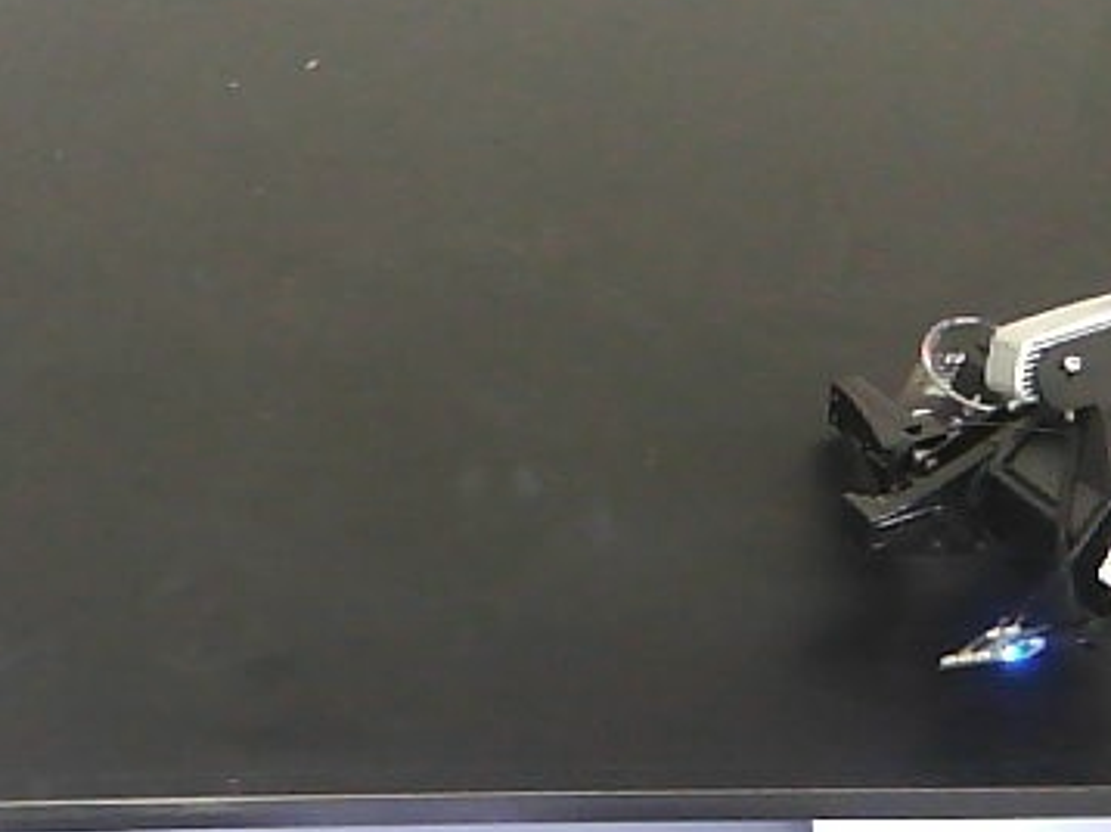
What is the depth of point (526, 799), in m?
0.562
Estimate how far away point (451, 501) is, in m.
0.650
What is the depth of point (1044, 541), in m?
0.567
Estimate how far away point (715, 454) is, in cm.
65.9
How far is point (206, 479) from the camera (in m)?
0.656
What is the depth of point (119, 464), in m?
0.658
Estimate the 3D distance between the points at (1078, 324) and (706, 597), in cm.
17.5
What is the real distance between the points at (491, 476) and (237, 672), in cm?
14.2
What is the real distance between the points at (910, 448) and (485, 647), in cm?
18.4
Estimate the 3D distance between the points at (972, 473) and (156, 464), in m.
0.335
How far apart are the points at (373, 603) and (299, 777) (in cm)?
8.1
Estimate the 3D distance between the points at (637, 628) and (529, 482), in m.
0.084
